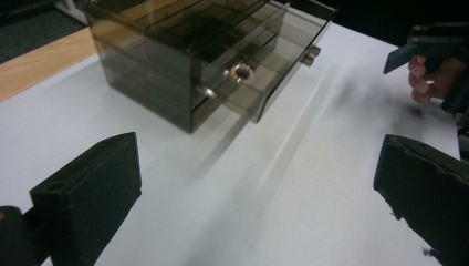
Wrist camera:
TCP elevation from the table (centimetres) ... 13
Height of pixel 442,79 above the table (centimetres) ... 6
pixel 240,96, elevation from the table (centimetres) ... 9
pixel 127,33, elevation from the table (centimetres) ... 9
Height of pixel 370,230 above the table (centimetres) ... 0
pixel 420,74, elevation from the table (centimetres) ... 7
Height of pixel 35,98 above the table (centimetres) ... 0
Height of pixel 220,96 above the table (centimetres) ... 7
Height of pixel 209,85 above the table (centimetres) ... 8
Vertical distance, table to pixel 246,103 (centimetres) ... 8
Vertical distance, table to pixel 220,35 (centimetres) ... 10
